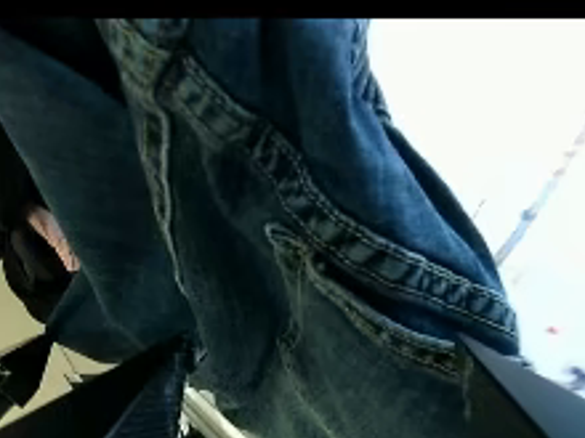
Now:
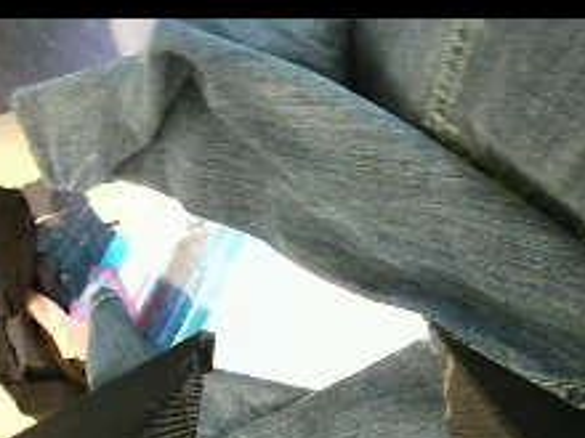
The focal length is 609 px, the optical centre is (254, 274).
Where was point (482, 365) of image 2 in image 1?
on the gripper
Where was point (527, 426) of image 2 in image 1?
on the gripper
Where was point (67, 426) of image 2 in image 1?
on the gripper
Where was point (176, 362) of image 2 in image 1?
on the gripper
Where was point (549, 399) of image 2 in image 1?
on the gripper
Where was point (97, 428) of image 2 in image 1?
on the gripper
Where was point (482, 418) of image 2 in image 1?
on the gripper
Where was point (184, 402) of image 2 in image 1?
on the gripper
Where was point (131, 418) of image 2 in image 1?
on the gripper
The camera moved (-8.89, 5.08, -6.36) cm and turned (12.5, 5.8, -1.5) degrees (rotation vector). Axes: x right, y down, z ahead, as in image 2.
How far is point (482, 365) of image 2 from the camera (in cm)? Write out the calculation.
In image 1: it moves with the camera, so can't triangulate
Depth by eye ≈ 14.1 cm
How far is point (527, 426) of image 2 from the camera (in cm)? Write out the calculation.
In image 1: it moves with the camera, so can't triangulate
Depth by eye ≈ 11.2 cm
